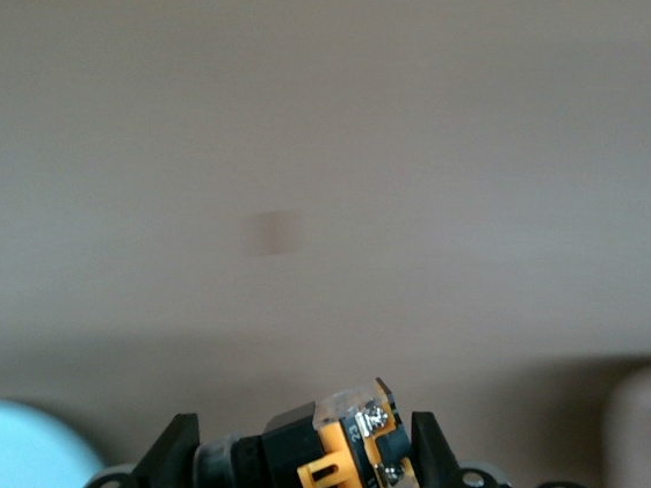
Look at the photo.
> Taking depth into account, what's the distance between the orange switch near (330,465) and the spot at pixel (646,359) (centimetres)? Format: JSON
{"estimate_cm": 28.3}
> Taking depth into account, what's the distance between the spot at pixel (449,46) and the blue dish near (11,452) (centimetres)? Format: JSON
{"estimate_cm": 40.3}
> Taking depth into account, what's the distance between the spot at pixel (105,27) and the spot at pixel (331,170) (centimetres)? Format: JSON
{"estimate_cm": 18.8}
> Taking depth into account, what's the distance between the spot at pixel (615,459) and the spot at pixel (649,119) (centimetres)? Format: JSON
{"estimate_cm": 23.9}
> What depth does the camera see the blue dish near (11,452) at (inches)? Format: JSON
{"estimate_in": 11.3}
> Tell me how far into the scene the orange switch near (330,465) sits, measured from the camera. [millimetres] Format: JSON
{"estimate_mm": 129}
